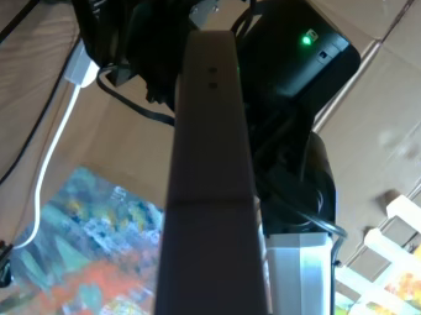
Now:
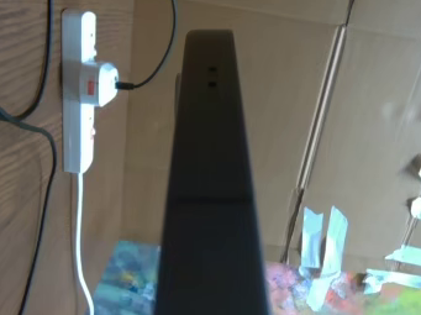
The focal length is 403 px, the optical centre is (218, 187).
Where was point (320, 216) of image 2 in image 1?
hidden
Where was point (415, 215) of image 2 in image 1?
[366, 243]
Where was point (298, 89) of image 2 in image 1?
hidden
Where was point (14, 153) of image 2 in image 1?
[29, 38]
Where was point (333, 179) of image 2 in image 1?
hidden
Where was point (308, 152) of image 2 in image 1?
hidden
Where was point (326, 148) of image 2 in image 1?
hidden
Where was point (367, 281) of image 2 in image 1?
hidden
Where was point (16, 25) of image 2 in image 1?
out of view
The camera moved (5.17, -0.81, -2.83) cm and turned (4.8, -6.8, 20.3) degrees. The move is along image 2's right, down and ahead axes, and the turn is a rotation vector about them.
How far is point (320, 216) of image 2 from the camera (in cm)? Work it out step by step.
In image 1: hidden, so can't triangulate
Depth ≈ 105.2 cm
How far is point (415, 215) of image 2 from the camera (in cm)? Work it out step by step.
In image 1: (366, 243)
Lens distortion: small
Corrected for the turn = (366, 243) rotated by (-4.8, 6.8, -20.3) degrees = (441, 214)
Parallax in x = 441 - 415 = 26 px
Pixels from centre = 441 - 218 = 223 px
Depth = (focal length × move right - pixels from centre × move ahead) / parallax = (403 × 5.17 - 223 × (-2.83)) / 26 = (2083.51 - (-631.09)) / 26 = 2714.6 / 26 = 104.4 cm
